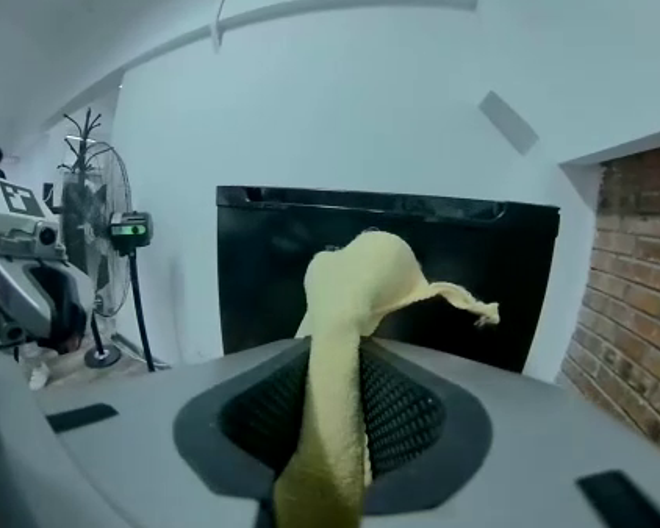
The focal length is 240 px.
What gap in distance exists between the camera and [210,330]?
1207 millimetres

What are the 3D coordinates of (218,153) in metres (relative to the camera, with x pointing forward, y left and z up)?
(0.973, 0.532, 0.503)

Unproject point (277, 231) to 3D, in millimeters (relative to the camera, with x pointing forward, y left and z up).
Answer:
(284, 64, 38)

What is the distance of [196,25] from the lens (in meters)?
0.80

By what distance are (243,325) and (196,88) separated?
1299mm

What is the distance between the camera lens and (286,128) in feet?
2.82

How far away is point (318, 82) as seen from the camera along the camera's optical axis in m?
0.78

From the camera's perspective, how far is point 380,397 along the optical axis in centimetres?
9.5

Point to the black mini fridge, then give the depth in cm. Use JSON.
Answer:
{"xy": [462, 247], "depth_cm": 21.1}

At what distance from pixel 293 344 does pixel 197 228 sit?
1.19m

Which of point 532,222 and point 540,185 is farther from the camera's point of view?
point 540,185

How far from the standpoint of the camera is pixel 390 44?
66.8 cm

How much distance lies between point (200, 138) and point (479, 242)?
49.57 inches

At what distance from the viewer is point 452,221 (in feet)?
0.69

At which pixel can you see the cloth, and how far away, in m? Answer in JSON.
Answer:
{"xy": [340, 414], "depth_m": 0.103}

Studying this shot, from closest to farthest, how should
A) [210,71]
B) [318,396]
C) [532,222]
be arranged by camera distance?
[318,396] < [532,222] < [210,71]

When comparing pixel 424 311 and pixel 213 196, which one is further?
pixel 213 196

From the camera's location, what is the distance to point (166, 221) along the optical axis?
3.774ft

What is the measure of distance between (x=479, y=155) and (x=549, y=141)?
0.797ft
